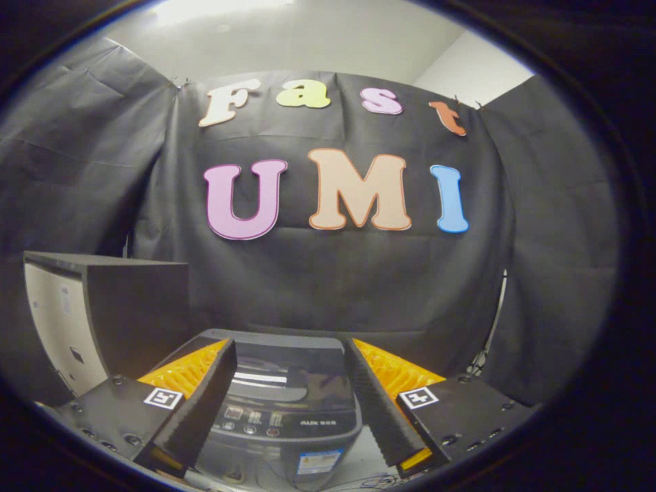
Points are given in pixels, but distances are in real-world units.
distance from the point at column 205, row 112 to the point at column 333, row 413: 116.7 centimetres
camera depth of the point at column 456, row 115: 76.8 centimetres
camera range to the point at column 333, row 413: 24.6 centimetres
